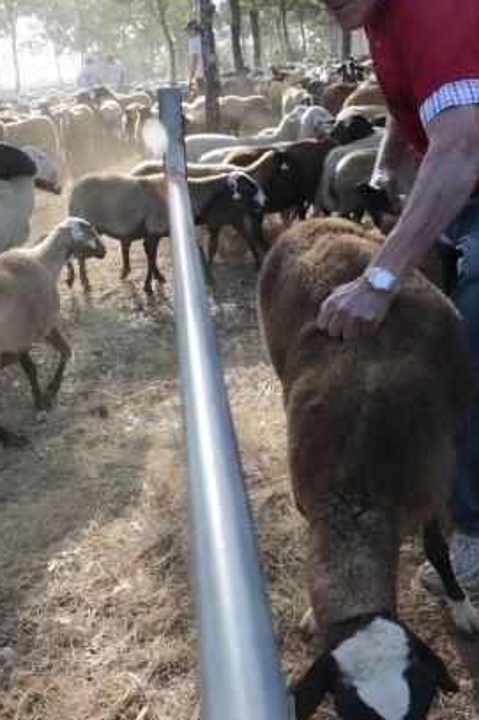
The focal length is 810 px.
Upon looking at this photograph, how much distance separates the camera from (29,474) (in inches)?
199

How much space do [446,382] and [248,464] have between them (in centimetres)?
206

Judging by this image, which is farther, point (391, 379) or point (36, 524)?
point (36, 524)

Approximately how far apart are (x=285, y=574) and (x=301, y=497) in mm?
938

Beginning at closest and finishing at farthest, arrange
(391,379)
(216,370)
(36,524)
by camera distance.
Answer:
(216,370)
(391,379)
(36,524)

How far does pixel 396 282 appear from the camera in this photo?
2151mm

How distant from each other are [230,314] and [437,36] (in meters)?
5.86

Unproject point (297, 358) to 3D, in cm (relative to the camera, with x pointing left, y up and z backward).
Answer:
(-22, 1, -308)

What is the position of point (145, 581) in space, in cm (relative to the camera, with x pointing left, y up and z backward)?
(44, -103, -372)

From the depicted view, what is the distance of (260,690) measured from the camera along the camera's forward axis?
0.53m

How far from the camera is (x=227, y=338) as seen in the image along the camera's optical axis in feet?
23.5

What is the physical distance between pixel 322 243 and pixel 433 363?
855 millimetres

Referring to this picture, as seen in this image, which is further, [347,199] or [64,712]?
[347,199]

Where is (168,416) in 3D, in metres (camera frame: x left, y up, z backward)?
(0.50, -0.40, -5.67)

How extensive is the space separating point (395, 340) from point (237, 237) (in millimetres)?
7655

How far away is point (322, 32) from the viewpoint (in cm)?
6965

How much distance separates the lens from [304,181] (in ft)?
30.3

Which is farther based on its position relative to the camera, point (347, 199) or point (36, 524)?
point (347, 199)

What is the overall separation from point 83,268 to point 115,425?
3462 millimetres

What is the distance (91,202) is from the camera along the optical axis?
28.9 ft

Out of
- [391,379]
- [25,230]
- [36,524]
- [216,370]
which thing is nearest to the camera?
[216,370]

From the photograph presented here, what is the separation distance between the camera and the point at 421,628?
10.3 feet

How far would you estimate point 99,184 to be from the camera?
8820 mm
